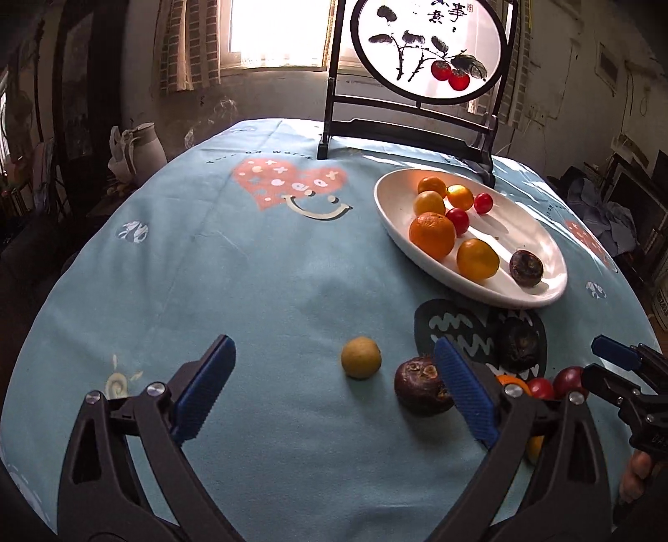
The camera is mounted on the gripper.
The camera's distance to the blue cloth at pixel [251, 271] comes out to 20.7 centimetres.
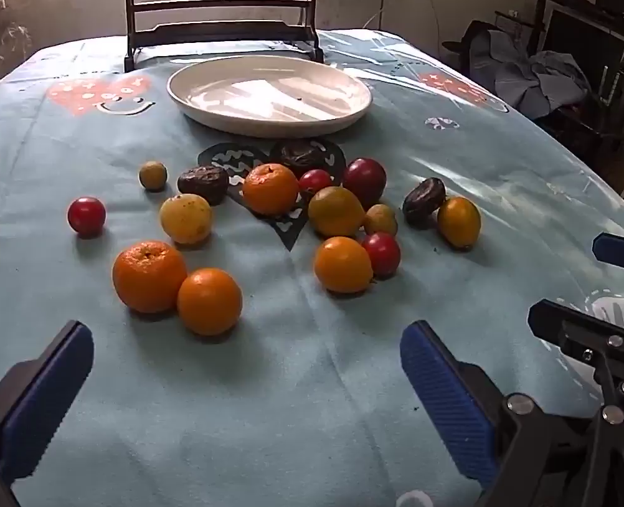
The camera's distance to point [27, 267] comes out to 22.3 centimetres.
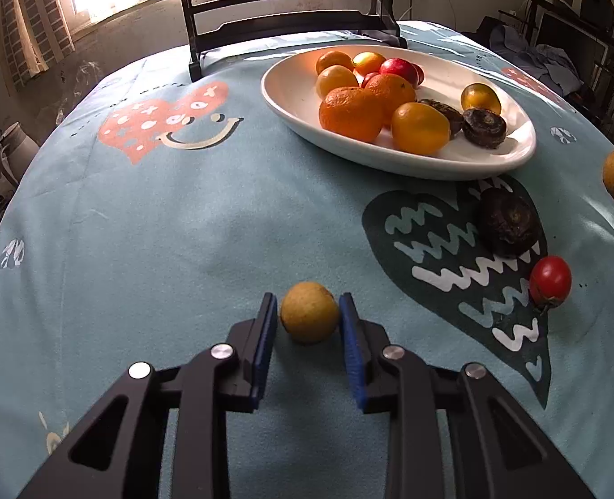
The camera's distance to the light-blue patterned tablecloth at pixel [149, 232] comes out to 15.4 centimetres.
